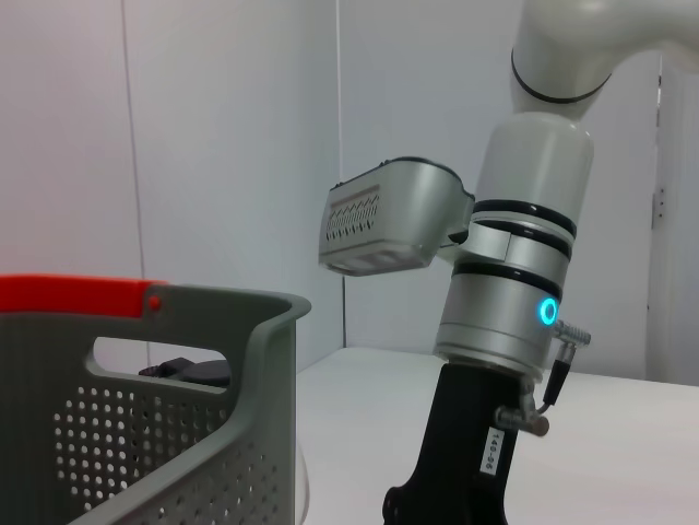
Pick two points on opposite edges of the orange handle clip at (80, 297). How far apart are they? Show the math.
Physical span: about 2.4 cm
Edge pixels: (80, 313), (82, 276)
Span in pixels = sqrt((82 - 80)^2 + (313 - 276)^2) = 37 px
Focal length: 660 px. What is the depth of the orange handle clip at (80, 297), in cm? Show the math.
Depth = focal length * physical span / span in pixels = 660 * 2.4 / 37 = 42.8 cm
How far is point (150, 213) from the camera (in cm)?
59.1
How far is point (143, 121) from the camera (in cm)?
58.1
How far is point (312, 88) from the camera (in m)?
0.849
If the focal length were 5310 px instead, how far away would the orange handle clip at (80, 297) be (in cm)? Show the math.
Depth = focal length * physical span / span in pixels = 5310 * 2.4 / 37 = 344.4 cm
